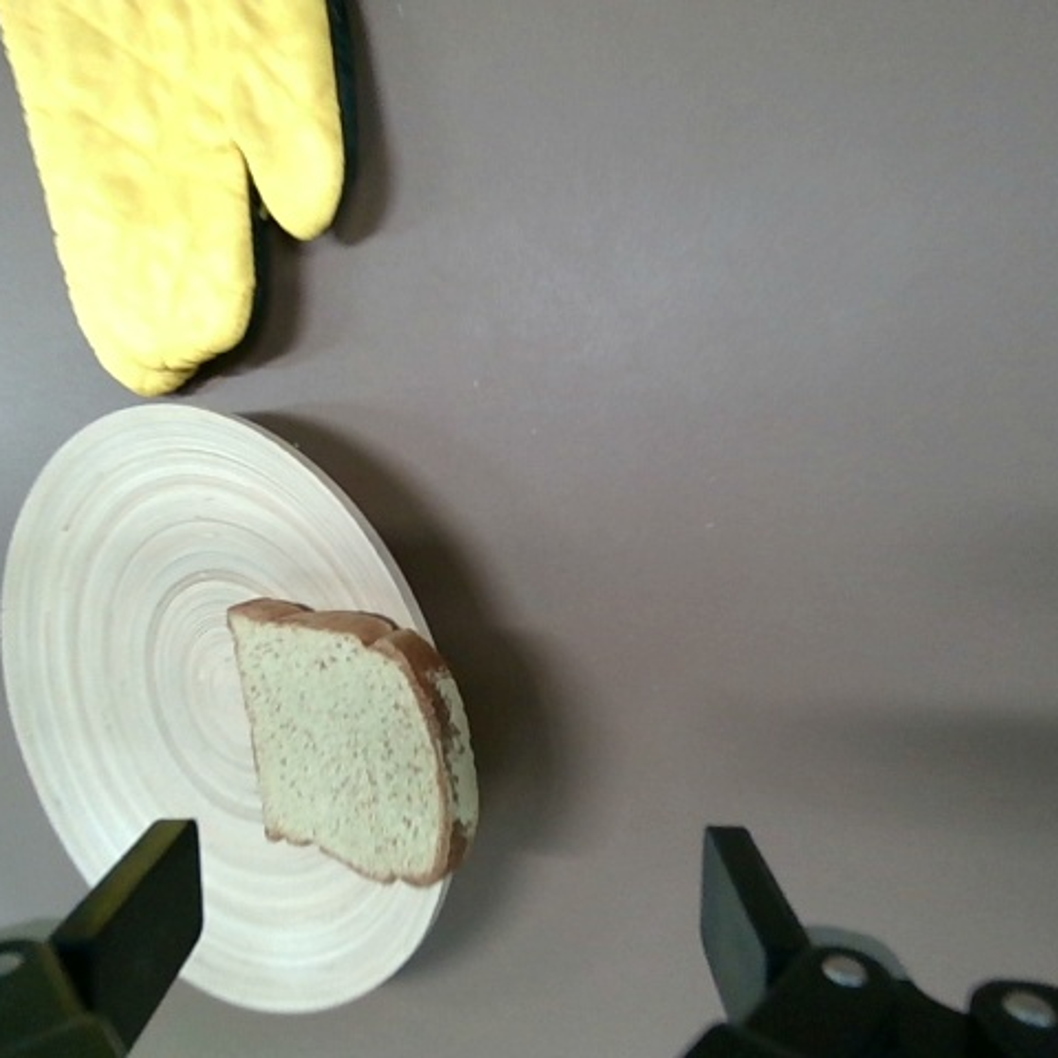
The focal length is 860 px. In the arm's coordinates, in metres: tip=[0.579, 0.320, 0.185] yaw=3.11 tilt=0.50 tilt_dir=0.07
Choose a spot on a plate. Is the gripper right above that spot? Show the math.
Plate: at (173, 512)
Where the gripper would land: (712, 619)
Gap right in the picture ≈ -0.260 m
Gap up in the picture ≈ 0.030 m
Picture right, in the arm's axes = (cos(yaw), sin(yaw)) = (cos(3.11), sin(3.11)) = (-1.000, 0.032)
Picture up, in the arm's axes = (-sin(yaw), cos(yaw)) = (-0.032, -1.000)
Move = gap right × picture right + gap up × picture up = -0.260 × (-1.000, 0.032) + 0.030 × (-0.032, -1.000) = (0.259, -0.038) m
Target = tip + move = (0.579, 0.320) + (0.259, -0.038) = (0.838, 0.282) m
Distance to move = √(0.259² + (-0.038)²) = 0.262 m
Lined up (within 0.02 m)? 0.262 ≥ 0.02, so no
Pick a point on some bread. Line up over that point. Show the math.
Bread: at (360, 732)
Where the gripper would land: (712, 619)
Gap right in the picture ≈ -0.129 m
Gap up in the picture ≈ -0.049 m
Picture right, in the arm's axes = (cos(yaw), sin(yaw)) = (cos(3.11), sin(3.11)) = (-1.000, 0.032)
Picture up, in the arm's axes = (-sin(yaw), cos(yaw)) = (-0.032, -1.000)
Move = gap right × picture right + gap up × picture up = -0.129 × (-1.000, 0.032) + (-0.049) × (-0.032, -1.000) = (0.131, 0.045) m
Target = tip + move = (0.579, 0.320) + (0.131, 0.045) = (0.710, 0.365) m
Distance to move = √(0.131² + 0.045²) = 0.139 m
Already lined up (within 0.02 m)? 0.139 ≥ 0.02, so no
